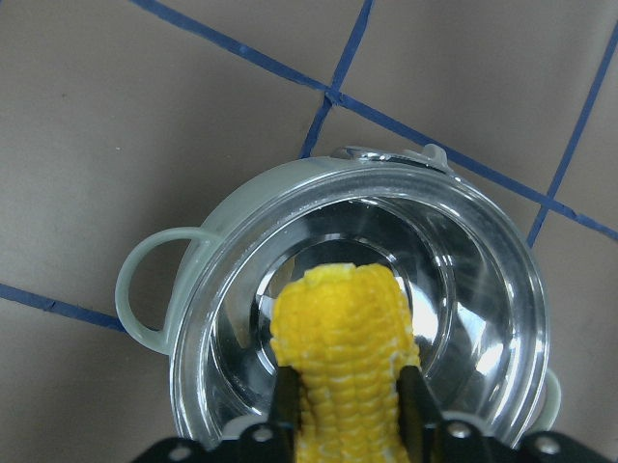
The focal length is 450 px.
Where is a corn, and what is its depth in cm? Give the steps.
Location: (342, 320)
Opposite edges: (278, 363), (418, 363)
Span in pixels = 418 − 278 = 140 px
Real span ≈ 5.4 cm
Distance = focal length × real span / span in pixels = 450 × 5.4 / 140 = 17.4 cm
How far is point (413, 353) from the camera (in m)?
0.17
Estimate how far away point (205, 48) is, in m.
0.34
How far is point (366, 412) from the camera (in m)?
0.16
